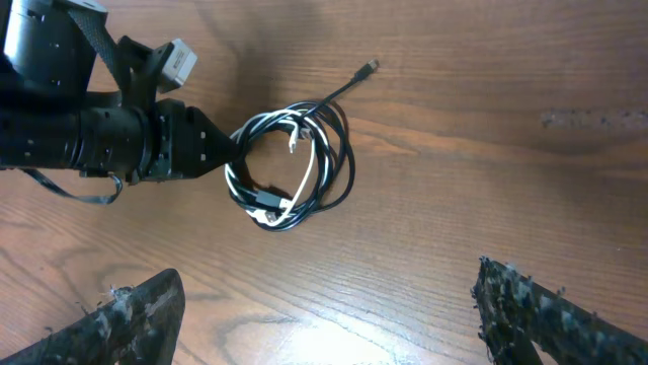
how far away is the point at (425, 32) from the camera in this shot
33.3 cm from the camera.
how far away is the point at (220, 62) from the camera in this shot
43.3 cm from the camera.
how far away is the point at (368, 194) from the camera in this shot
32.0 cm from the camera.
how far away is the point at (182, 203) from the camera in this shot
40.4 cm from the camera.
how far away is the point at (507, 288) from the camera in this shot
8.2 cm from the camera.
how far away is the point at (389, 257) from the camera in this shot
29.9 cm from the camera.
